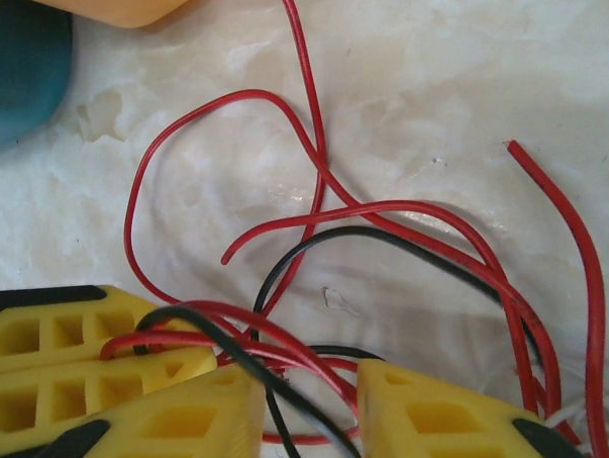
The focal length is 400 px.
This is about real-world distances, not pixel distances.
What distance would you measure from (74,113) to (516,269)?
230 mm

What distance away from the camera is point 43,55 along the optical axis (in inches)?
7.76

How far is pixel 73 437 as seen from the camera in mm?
60

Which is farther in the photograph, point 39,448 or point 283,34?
point 283,34

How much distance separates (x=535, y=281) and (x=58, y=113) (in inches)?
9.91

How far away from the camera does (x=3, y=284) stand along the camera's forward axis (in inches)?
10.65

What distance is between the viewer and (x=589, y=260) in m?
0.102

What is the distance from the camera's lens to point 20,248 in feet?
0.841

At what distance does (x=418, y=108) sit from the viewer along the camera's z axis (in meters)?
0.126

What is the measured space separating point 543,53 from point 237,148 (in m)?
0.110

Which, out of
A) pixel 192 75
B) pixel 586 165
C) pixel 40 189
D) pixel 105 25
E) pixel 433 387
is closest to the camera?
pixel 433 387

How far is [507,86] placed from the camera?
11.3 cm

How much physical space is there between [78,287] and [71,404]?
0.121 feet

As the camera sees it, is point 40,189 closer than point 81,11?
No

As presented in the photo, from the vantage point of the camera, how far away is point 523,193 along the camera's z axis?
112 millimetres

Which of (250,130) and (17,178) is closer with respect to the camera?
(250,130)

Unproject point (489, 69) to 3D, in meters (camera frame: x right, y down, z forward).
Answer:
(0.054, -0.047, 0.115)

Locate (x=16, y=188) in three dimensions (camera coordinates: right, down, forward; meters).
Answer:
(-0.186, -0.026, 0.256)

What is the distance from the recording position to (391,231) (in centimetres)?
13.0

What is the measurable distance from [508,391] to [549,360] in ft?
0.056

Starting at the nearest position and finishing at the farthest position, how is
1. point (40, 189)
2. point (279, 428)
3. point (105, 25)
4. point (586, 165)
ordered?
1. point (586, 165)
2. point (279, 428)
3. point (105, 25)
4. point (40, 189)

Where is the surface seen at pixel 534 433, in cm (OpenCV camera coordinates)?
(3.5, 3.1, 6.0)
